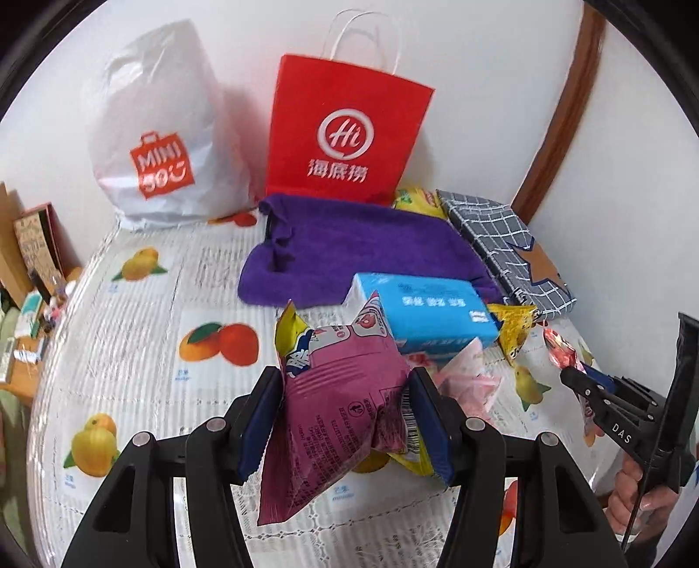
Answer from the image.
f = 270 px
Q1. For this image, is the surface at (516,168) less than 1000 mm away from the camera? Yes or no?
A1. yes

Q2. closer one? the surface at (292,118) / the surface at (492,238)
A2. the surface at (292,118)

Q3. Which one is less deep in the scene, the surface at (164,384) or the surface at (488,365)?
A3. the surface at (164,384)

Q4. What's the as-the-crow-flies distance from the surface at (516,168) to the surface at (403,235) (mm)?
A4. 459 mm

Q5. Is the surface at (136,160) less than 200 mm away from where the picture was taken? Yes or no?
A5. no

Q6. How far does the surface at (403,235) lie from the point of view of this shot (mm)?
A6. 460 mm

Q7. distance the surface at (136,160) and the surface at (164,384)
Report lengths in mm.
A7. 307 mm

